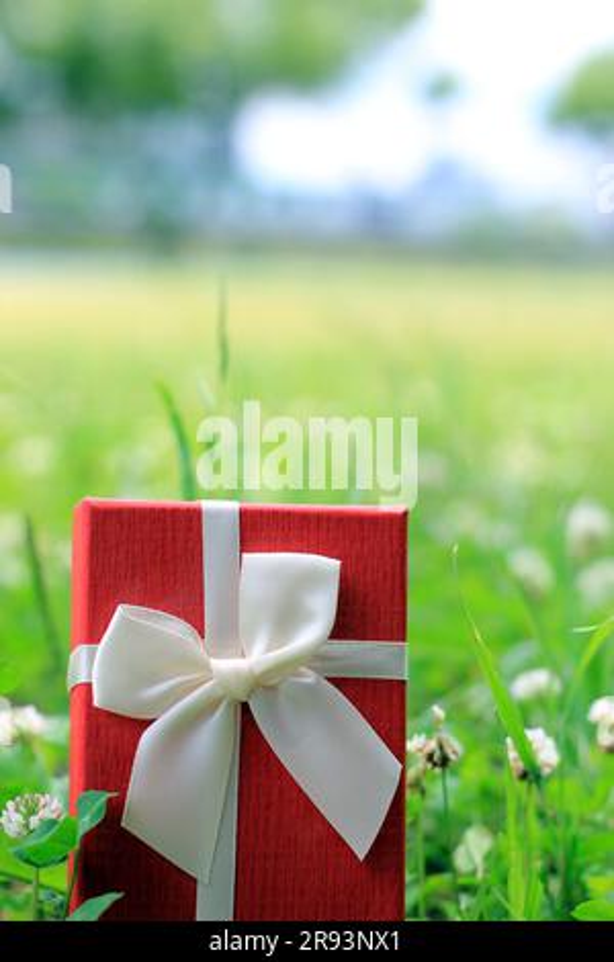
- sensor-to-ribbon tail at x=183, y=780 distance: 65.4 centimeters
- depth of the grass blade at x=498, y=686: 67.4 centimeters
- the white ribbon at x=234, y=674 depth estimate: 65.1 centimeters
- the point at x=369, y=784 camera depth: 65.9 centimeters
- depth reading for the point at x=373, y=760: 65.9 centimeters
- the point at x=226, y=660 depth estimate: 65.9 centimeters
